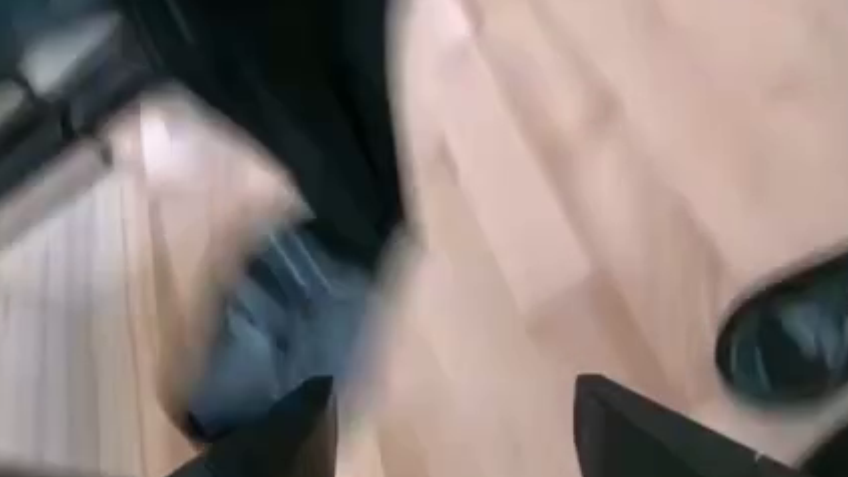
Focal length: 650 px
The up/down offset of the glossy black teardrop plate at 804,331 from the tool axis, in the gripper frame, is 4.3 cm down.
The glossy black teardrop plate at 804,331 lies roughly 20.4 cm from the fingertips.
